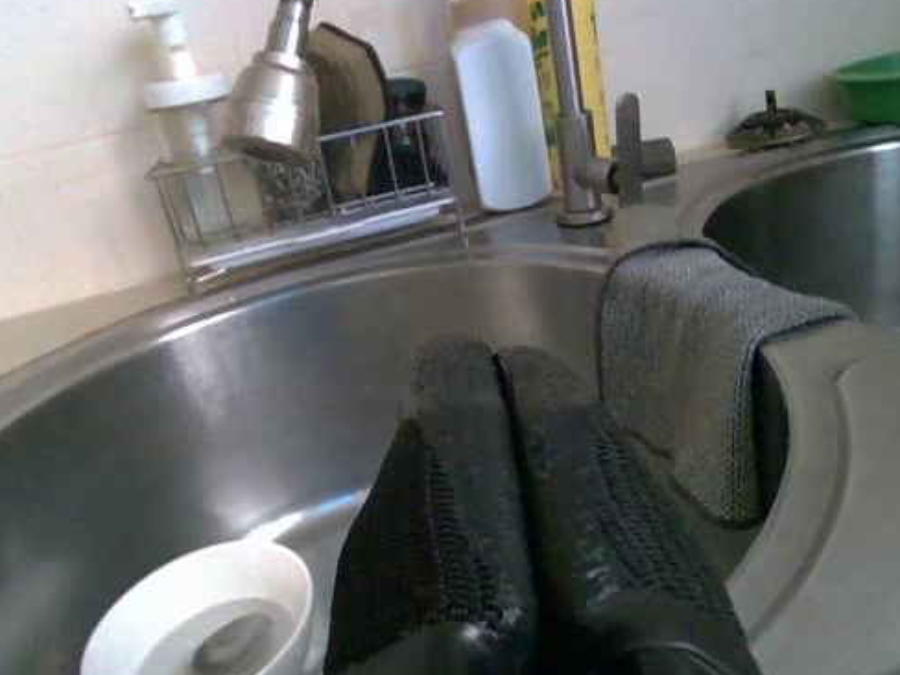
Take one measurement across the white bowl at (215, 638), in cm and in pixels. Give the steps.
True size ≈ 10.7 cm
Endpoints: (89, 638), (310, 638)
Size in pixels = 310 − 89 = 221 px
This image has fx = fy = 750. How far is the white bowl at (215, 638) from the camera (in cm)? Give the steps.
Distance = focal length × true size / size in pixels = 750 × 10.7 / 221 = 36.3 cm
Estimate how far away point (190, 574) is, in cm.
41.2
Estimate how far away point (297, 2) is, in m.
0.308
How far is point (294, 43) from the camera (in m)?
0.303
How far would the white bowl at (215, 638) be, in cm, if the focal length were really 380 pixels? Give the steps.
Distance = focal length × true size / size in pixels = 380 × 10.7 / 221 = 18.4 cm
